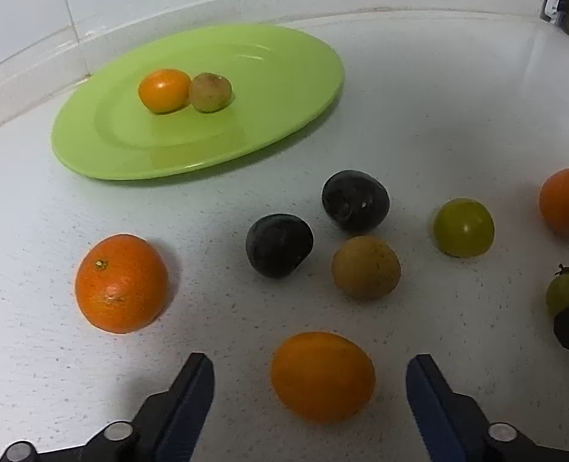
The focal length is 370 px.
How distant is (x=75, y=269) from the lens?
0.17m

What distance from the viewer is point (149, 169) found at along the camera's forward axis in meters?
0.19

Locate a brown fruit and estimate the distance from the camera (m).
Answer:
(365, 268), 0.137 m

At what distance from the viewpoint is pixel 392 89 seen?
0.848 ft

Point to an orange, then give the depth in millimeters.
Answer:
(323, 375), 106 millimeters

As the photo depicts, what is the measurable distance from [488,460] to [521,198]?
172 millimetres

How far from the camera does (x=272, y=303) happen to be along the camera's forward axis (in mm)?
151

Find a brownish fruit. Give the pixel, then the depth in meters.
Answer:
(209,93), 0.223 meters

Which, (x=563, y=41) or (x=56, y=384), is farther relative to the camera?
(x=563, y=41)

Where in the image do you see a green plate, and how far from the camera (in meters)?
[289, 98], 0.232 meters

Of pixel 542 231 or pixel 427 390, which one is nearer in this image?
pixel 427 390

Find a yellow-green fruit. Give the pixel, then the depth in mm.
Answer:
[464,228], 146 mm

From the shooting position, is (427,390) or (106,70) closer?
(427,390)

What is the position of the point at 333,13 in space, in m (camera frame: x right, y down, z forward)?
(0.052, -0.256, 0.375)

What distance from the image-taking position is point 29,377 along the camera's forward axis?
13.3 centimetres

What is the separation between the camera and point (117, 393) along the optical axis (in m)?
0.13

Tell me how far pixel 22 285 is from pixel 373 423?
0.19 m

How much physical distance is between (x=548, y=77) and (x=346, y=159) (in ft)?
0.95

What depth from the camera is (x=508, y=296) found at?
145 mm

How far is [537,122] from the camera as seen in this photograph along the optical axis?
0.24m

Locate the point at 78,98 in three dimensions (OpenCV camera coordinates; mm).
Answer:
(-167, -111, 254)

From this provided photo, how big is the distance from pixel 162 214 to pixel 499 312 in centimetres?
17.2
